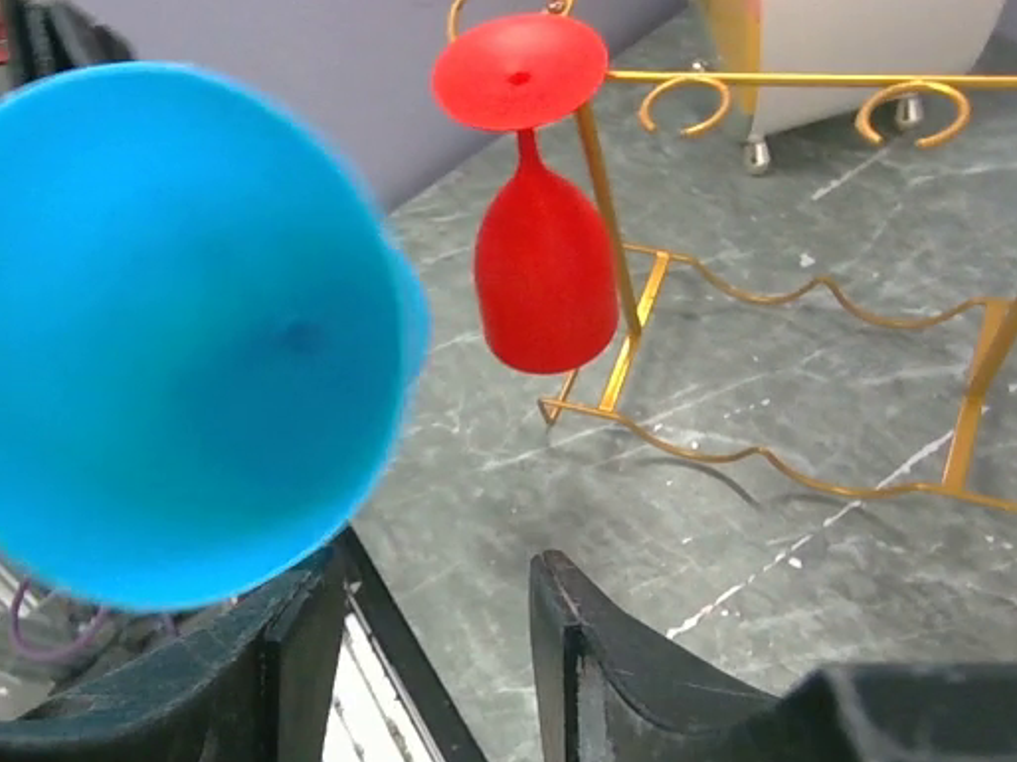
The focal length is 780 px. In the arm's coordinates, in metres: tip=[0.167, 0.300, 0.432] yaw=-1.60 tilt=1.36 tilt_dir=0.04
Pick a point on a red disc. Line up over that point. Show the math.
Red disc: pixel (519, 70)
Where the gripper would land: (449, 553)
Error right in the picture ≈ 0.000 m
Error up in the picture ≈ 0.249 m
Picture right, in the arm's axes = (cos(yaw), sin(yaw)) = (cos(-1.60), sin(-1.60)) = (-0.029, -1.000)
Picture up, in the arm's axes = (-sin(yaw), cos(yaw)) = (1.000, -0.029)
Move = error right × picture right + error up × picture up = 0.000 × (-0.029, -1.000) + 0.249 × (1.000, -0.029) = (0.249, -0.007) m
Goal = tip + move = (0.167, 0.300) + (0.249, -0.007) = (0.416, 0.293) m
Length of the move = √(0.249² + (-0.007)²) = 0.249 m
Already lined up (within 0.02 m)? 0.249 ≥ 0.02, so no
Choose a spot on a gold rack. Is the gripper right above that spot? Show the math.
Gold rack: pixel (1008, 317)
Where the gripper would land: (449, 553)
Error right in the picture ≈ 0.225 m
Error up in the picture ≈ 0.213 m
Picture right, in the arm's axes = (cos(yaw), sin(yaw)) = (cos(-1.60), sin(-1.60)) = (-0.029, -1.000)
Picture up, in the arm's axes = (-sin(yaw), cos(yaw)) = (1.000, -0.029)
Move = error right × picture right + error up × picture up = 0.225 × (-0.029, -1.000) + 0.213 × (1.000, -0.029) = (0.206, -0.231) m
Goal = tip + move = (0.167, 0.300) + (0.206, -0.231) = (0.373, 0.069) m
Length of the move = √(0.206² + (-0.231)²) = 0.310 m
Lined up (within 0.02 m)? 0.310 ≥ 0.02, so no
